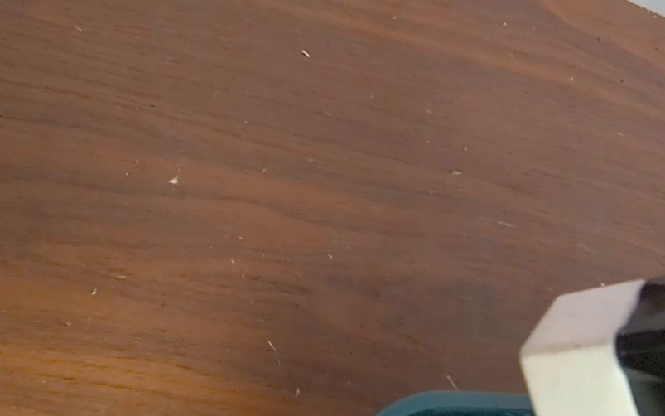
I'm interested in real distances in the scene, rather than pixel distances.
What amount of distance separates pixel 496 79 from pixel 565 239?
0.312 feet

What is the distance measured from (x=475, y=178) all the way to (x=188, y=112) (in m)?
0.16

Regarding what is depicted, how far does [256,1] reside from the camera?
28.7cm

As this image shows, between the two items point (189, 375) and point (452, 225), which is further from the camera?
point (452, 225)

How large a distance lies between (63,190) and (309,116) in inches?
4.79

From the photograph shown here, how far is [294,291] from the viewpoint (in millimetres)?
249

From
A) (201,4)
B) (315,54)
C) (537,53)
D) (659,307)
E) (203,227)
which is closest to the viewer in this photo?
(659,307)

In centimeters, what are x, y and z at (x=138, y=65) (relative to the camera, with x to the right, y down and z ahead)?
(-8.5, -5.6, 24.4)

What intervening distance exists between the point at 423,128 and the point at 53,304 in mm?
207

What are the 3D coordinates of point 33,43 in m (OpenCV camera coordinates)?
(-0.121, -0.061, 0.223)

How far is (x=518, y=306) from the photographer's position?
31.8 centimetres

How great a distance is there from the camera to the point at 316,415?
23.6 cm

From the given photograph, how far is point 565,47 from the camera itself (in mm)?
401

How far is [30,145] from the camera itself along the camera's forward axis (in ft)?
0.69

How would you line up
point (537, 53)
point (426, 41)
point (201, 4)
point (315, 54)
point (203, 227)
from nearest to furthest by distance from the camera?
point (203, 227) → point (201, 4) → point (315, 54) → point (426, 41) → point (537, 53)

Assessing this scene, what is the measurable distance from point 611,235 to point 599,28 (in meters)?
0.13

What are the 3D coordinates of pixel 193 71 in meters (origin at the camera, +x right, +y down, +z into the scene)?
(-0.064, -0.055, 0.257)

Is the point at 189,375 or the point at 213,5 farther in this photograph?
the point at 213,5

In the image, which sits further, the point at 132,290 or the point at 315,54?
the point at 315,54

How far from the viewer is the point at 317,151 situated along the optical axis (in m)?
0.28

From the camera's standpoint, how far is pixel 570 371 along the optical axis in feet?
0.41

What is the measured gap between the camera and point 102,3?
24.4 cm
